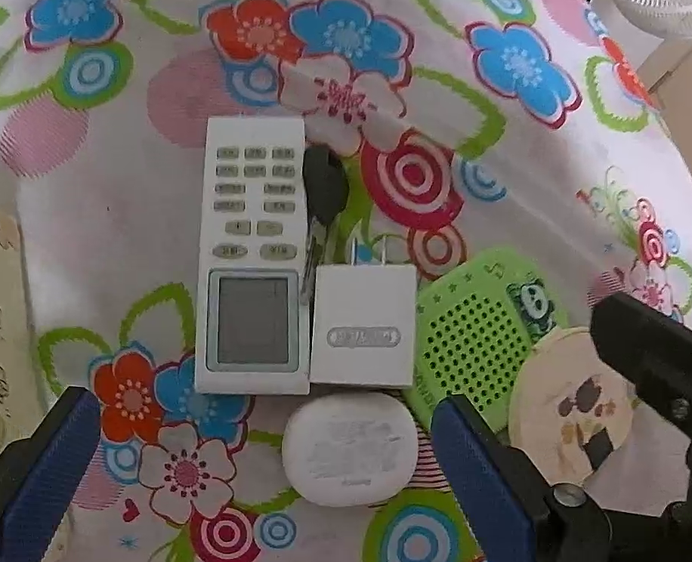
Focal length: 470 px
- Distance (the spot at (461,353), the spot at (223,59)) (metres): 0.192
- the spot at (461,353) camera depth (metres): 0.199
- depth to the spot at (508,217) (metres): 0.228
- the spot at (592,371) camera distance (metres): 0.200
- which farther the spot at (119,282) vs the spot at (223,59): spot at (223,59)
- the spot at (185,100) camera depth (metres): 0.215
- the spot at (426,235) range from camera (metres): 0.218
